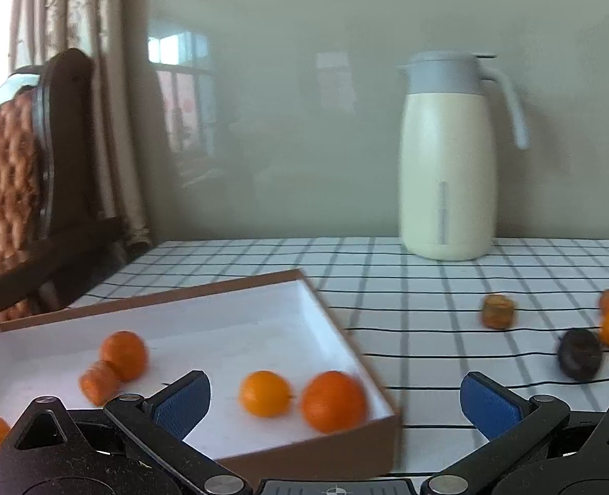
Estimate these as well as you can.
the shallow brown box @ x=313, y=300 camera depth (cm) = 31
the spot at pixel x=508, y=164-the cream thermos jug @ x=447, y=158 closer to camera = cream thermos jug @ x=447, y=158
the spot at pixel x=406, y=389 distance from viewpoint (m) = 0.25
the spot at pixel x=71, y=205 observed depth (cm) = 58
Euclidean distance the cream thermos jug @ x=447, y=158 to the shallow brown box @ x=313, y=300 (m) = 0.25
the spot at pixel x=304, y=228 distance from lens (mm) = 646
